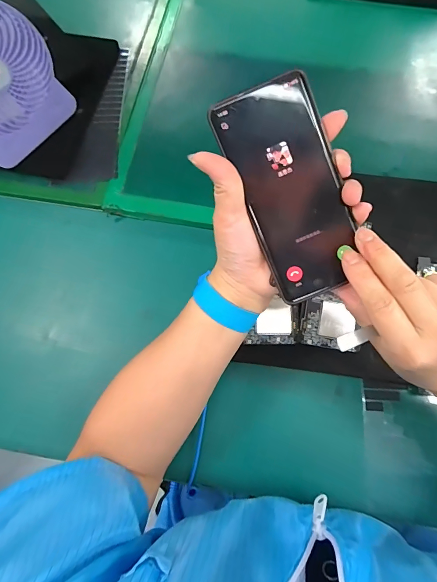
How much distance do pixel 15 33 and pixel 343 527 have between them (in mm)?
549

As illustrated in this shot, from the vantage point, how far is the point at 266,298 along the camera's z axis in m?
0.294

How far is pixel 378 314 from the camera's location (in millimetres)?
224

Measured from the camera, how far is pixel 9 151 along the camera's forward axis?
0.439m

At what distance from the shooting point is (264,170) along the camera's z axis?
0.798ft

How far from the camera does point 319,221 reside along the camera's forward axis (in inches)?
9.93

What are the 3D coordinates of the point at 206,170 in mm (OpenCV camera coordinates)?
(-7, -82, 225)

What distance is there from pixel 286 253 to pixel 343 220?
5.0 centimetres

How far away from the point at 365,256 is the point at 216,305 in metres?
0.128

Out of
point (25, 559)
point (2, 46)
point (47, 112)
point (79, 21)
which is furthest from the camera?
point (79, 21)

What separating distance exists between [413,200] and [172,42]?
1.424 feet

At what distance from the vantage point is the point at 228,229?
0.250 meters

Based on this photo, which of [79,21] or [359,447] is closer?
[359,447]

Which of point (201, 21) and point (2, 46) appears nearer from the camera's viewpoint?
point (2, 46)

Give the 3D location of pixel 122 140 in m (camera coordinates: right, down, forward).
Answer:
(-0.132, -0.213, 0.473)

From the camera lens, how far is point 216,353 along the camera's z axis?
0.998 ft

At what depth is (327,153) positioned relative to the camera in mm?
239

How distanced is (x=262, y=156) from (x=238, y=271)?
0.091 metres

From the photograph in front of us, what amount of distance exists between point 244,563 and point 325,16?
0.723 m

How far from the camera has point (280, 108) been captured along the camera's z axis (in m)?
0.230

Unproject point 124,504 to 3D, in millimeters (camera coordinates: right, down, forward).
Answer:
(-66, 153, 263)

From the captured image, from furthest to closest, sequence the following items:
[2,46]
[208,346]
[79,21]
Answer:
[79,21]
[2,46]
[208,346]

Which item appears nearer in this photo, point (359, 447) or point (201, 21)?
point (359, 447)
